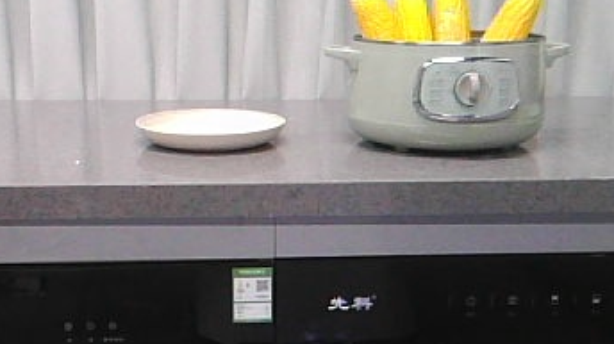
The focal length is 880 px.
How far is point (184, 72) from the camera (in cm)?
152.2
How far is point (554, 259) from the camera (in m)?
0.97
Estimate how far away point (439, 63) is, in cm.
100.0
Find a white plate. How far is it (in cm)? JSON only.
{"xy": [209, 136], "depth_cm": 105.1}
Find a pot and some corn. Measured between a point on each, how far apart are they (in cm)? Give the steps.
Pot: pixel (472, 95), depth: about 99.5 cm
Corn: pixel (511, 24), depth: about 110.0 cm
Offset in the image plane: about 12.7 cm
Depth offset = 110.0 - 99.5 = 10.5 cm
Straight-line distance = sqrt(offset in the image plane^2 + depth offset^2) = sqrt(12.7^2 + 10.5^2) = 16.5 cm
